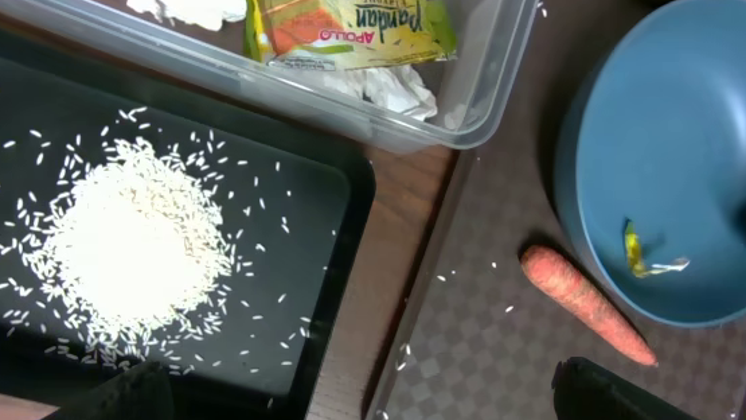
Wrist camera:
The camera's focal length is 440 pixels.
grip width for the carrot (centimetres) = 2.2
the carrot range from camera (centimetres) = 29.0
